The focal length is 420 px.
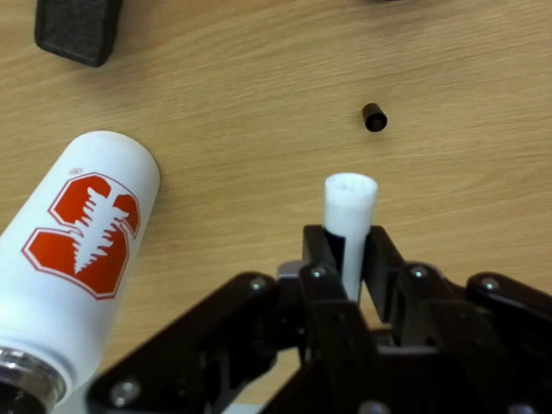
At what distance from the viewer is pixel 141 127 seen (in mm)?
375

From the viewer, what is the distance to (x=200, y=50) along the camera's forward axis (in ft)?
1.112

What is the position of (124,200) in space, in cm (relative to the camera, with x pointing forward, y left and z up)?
(31.5, 11.4, 0.5)

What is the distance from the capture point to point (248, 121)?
0.376 metres

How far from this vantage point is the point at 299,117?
0.378m

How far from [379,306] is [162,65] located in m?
0.280

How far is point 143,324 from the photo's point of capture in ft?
1.774

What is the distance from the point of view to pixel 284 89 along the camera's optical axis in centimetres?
36.2

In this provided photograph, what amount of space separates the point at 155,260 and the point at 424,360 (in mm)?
415

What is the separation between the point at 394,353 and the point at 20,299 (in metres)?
0.205

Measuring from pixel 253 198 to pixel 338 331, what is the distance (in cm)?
33.8

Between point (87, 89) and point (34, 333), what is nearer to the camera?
point (34, 333)

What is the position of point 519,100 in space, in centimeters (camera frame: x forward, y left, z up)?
(37.8, -21.4, 9.4)

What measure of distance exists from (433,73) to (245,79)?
15.8 cm

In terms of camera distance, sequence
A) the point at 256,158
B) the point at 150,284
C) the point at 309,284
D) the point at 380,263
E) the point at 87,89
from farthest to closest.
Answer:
the point at 150,284 > the point at 256,158 > the point at 87,89 > the point at 380,263 > the point at 309,284

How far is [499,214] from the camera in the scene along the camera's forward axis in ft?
1.497

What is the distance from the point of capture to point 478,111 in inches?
15.06

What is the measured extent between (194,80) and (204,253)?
19.8cm

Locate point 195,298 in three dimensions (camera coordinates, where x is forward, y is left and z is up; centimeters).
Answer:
(51.5, 9.9, -11.2)

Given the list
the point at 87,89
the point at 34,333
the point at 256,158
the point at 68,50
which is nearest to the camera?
the point at 34,333

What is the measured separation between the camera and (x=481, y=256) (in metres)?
0.493

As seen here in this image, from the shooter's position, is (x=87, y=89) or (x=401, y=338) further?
(x=87, y=89)

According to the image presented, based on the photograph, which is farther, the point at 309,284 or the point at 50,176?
the point at 50,176
